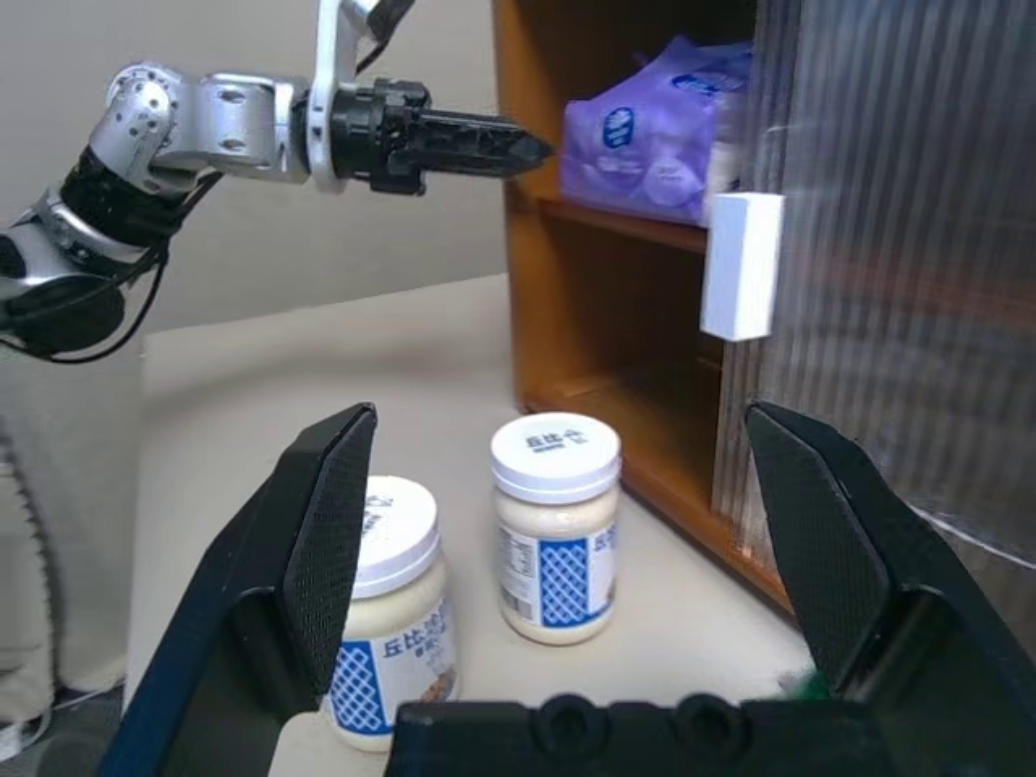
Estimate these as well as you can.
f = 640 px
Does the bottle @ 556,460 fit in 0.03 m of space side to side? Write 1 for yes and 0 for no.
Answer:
0
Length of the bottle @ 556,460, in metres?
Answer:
I'd guess 0.10 m.
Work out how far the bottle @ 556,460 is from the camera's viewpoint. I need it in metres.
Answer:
I'd say 0.26 m.
